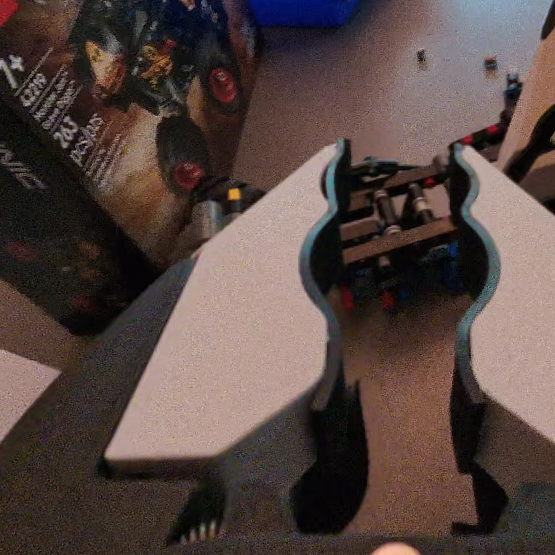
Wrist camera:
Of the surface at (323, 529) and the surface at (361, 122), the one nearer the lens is the surface at (323, 529).
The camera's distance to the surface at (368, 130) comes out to 33.6 cm.
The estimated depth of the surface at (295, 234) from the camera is 10.1 cm.
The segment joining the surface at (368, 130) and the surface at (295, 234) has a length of 25.8 cm.
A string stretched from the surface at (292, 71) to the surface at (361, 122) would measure 9.4 cm.
